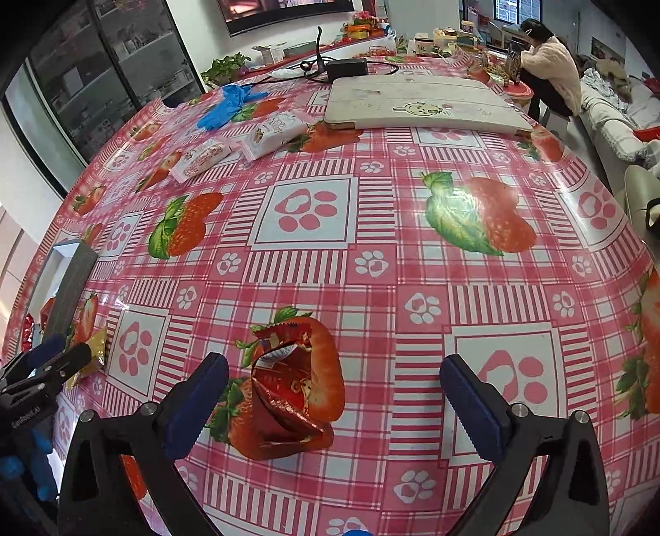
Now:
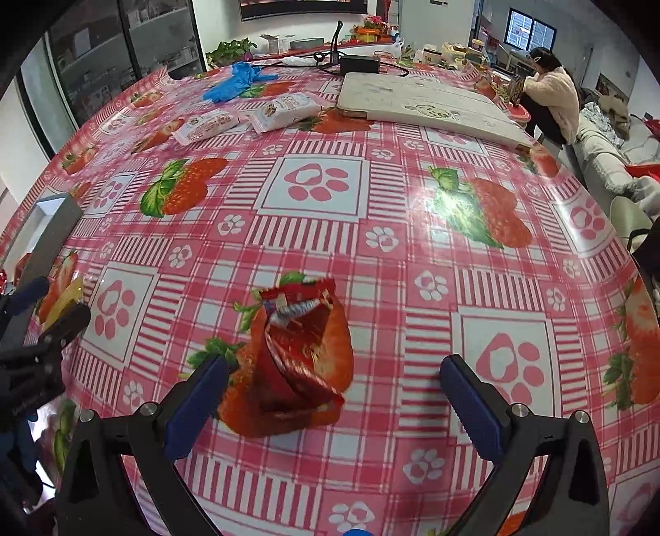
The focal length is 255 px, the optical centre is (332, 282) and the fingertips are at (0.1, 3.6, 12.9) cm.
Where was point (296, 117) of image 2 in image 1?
[284, 139]
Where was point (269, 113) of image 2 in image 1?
[257, 139]
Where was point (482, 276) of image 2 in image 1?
[479, 291]
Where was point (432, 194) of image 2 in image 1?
[423, 205]
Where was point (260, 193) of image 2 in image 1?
[253, 228]
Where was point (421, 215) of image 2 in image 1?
[412, 231]
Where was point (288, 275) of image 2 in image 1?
[282, 310]
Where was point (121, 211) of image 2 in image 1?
[132, 253]
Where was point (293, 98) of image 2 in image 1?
[279, 119]
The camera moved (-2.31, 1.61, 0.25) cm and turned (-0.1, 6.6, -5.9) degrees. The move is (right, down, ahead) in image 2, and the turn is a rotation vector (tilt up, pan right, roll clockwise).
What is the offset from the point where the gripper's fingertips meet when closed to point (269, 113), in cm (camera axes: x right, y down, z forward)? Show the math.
Match in image 1: (257, 139)
Lens distortion: too large to triangulate
Depth ≈ 21.7 cm
Right of the camera ≈ -6.6 cm
Down from the camera ≈ -17.6 cm
From the fingertips = (right, down, depth) - fingertips = (-6.6, -17.6, 21.7) - (0.1, 3.6, 12.9) = (-6.7, -21.2, 8.8) cm
Would closing now pinch that exact spot? no
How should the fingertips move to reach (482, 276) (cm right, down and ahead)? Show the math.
Match in image 1: (479, 291)
Lens distortion: too large to triangulate
Depth ≈ 13.5 cm
Right of the camera ≈ 9.1 cm
Down from the camera ≈ -0.3 cm
From the fingertips = (right, down, depth) - fingertips = (9.1, -0.3, 13.5) - (0.1, 3.6, 12.9) = (9.0, -3.9, 0.6) cm
Would closing now pinch that exact spot? no
